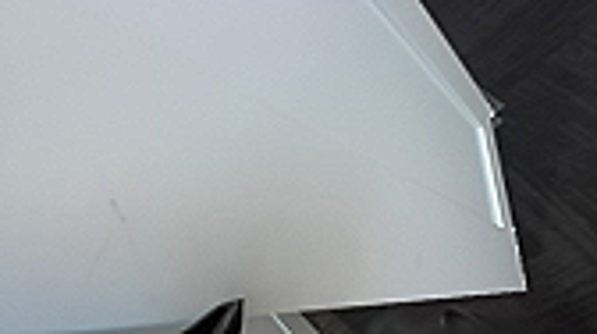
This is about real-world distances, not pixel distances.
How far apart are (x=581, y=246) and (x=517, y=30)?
19.81 inches

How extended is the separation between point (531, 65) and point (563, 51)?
0.058 m

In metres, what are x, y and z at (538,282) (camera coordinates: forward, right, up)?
(0.605, 0.489, -0.222)

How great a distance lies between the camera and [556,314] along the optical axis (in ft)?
1.889

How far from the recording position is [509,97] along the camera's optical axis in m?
0.714

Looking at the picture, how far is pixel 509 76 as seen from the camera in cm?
72.2

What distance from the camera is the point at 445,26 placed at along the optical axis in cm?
86.5

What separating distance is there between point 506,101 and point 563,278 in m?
0.391

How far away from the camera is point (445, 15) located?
86.9 centimetres

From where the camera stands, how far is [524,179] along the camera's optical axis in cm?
66.2

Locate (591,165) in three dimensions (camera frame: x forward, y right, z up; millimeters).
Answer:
(596, 585, 9)

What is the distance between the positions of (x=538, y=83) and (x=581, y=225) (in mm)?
312

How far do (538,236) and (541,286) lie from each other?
3.76 inches

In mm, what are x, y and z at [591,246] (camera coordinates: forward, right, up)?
(569, 558, -143)

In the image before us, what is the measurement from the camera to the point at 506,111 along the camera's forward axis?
0.714m

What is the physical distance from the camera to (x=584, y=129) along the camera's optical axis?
2.005ft

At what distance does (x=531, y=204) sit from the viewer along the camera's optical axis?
2.111 ft

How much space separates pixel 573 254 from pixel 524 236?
0.079 m
